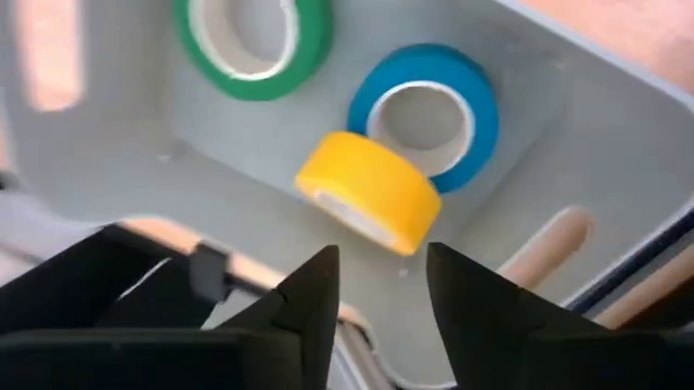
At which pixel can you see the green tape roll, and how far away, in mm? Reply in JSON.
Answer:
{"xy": [255, 40], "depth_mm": 170}

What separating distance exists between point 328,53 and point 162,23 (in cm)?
8.3

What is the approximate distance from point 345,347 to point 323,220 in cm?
9.3

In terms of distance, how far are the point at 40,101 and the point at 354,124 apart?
21.8cm

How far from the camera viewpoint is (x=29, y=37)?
0.659 feet

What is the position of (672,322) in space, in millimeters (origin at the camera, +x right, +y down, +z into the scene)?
(170, 66, 181)

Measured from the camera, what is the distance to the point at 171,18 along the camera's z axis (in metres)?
0.169

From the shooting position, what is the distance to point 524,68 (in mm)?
150

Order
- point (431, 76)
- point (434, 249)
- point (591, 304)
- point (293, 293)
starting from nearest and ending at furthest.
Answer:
point (293, 293) → point (434, 249) → point (431, 76) → point (591, 304)

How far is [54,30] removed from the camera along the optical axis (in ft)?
0.640

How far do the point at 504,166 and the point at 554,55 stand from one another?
0.052 m

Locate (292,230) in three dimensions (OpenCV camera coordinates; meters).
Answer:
(-0.030, 0.018, 0.189)

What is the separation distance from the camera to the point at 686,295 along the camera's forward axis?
0.172 meters

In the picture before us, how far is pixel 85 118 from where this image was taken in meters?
0.152

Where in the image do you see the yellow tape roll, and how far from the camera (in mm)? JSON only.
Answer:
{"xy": [369, 190], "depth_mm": 138}

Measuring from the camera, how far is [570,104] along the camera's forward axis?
153 mm

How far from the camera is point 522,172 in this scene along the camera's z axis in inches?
6.45

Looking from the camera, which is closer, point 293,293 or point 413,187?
point 293,293

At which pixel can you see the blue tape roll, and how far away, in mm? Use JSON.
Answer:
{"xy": [426, 108], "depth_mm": 168}

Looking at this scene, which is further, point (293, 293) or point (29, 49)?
point (29, 49)
